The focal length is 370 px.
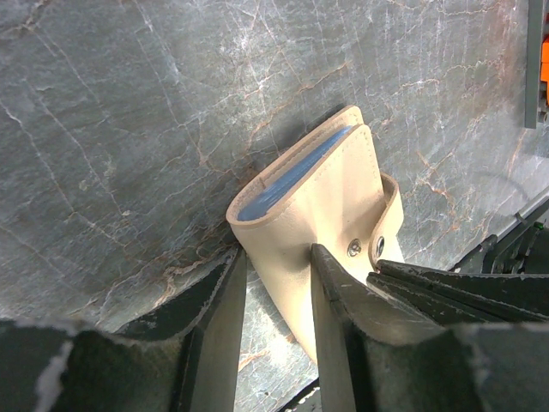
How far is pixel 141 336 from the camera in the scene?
0.067m

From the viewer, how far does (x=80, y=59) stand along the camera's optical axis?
0.098 metres

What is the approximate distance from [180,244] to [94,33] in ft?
0.232

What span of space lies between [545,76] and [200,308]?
332 mm

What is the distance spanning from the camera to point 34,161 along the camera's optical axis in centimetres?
9.8

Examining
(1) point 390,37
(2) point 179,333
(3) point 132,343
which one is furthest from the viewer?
(1) point 390,37

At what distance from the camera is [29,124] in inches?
3.75

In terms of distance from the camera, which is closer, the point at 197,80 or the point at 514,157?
the point at 197,80

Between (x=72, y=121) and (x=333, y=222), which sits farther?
(x=333, y=222)

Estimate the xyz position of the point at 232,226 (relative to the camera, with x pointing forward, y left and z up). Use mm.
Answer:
(132, 15, -7)

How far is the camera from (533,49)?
0.920 feet

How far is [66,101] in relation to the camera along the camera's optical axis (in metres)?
0.099

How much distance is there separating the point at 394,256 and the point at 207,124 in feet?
0.376

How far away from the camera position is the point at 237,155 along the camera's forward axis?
0.139 m

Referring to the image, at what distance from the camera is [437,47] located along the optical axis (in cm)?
20.4

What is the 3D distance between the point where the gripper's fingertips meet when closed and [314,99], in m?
0.066

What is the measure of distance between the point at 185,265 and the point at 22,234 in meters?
0.053

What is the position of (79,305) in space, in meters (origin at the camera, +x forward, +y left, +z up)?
(0.117, 0.061, -0.031)

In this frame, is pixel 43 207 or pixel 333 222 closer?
pixel 43 207

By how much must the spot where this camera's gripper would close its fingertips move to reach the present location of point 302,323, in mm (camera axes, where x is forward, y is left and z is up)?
(19, -12, -34)

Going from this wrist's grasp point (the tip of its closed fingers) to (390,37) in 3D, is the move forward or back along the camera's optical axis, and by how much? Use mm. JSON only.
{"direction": "forward", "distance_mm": 26}

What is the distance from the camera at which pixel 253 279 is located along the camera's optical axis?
163 millimetres

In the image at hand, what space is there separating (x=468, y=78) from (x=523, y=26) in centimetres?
8.3

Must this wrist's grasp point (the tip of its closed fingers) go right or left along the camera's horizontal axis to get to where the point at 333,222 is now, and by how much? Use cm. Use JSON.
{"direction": "right", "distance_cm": 2.3}

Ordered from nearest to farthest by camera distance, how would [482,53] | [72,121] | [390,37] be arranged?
[72,121] → [390,37] → [482,53]

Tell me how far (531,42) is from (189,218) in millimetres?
298

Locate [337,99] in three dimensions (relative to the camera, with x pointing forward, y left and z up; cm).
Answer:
(16.4, -2.8, 4.7)
